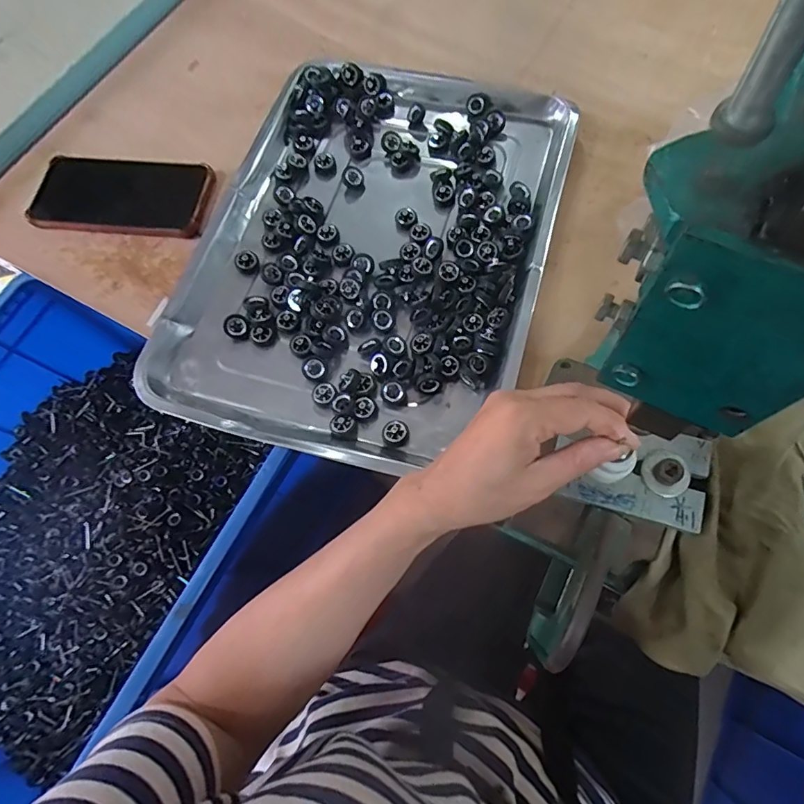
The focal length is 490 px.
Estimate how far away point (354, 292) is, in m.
0.410
